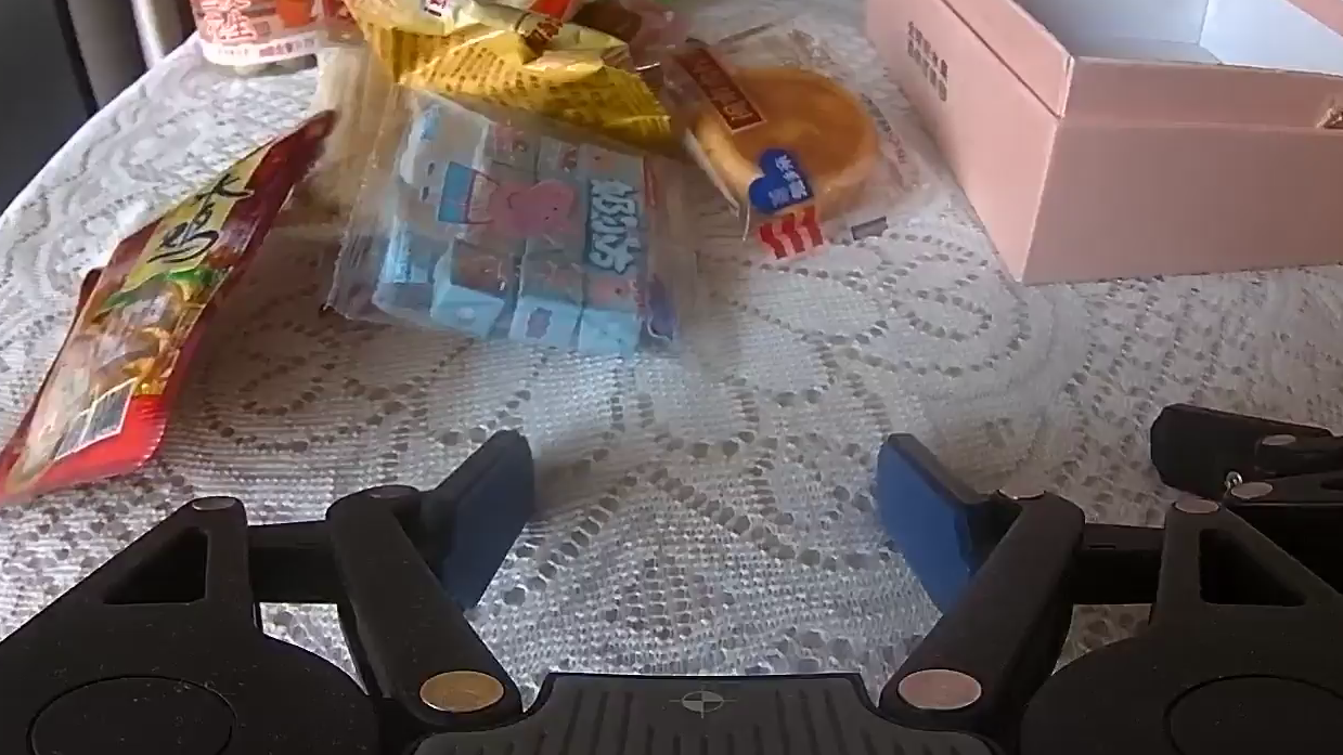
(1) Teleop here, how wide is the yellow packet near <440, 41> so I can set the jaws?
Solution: Probably around 2.5 centimeters.
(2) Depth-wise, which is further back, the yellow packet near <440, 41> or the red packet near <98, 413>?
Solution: That's the yellow packet.
